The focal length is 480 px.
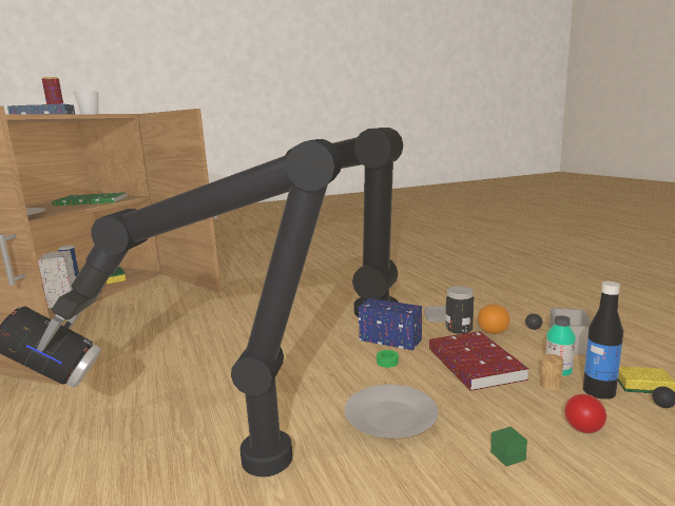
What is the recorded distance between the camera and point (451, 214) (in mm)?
2820

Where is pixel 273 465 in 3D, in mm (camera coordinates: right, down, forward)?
(-103, 343, 778)

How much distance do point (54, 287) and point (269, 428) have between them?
111.3 centimetres

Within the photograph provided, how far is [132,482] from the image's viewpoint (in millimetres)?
786

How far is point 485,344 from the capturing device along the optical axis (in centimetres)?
114.5

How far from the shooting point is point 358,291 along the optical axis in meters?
1.375

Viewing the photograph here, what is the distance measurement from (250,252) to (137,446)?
1.351 meters

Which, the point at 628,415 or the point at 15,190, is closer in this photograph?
the point at 628,415

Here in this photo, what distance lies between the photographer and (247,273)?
1869mm

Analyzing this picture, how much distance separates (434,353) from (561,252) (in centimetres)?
107.3

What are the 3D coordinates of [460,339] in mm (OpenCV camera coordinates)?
(299, 212, 1173)

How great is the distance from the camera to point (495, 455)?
80.7cm

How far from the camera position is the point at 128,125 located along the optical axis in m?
1.773

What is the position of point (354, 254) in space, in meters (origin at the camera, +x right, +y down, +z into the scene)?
(0.075, 0.007, 2.067)

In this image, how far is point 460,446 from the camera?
2.742 ft

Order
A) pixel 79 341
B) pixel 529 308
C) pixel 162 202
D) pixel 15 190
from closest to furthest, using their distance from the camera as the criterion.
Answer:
1. pixel 162 202
2. pixel 79 341
3. pixel 15 190
4. pixel 529 308

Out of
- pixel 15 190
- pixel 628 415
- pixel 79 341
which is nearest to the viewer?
pixel 79 341

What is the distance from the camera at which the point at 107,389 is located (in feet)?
3.518

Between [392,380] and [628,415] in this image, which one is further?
[392,380]

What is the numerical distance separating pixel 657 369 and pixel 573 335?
17.6 cm

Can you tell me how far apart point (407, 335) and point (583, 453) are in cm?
46.7

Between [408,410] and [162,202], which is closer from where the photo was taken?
[162,202]

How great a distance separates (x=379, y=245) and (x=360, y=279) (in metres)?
0.114
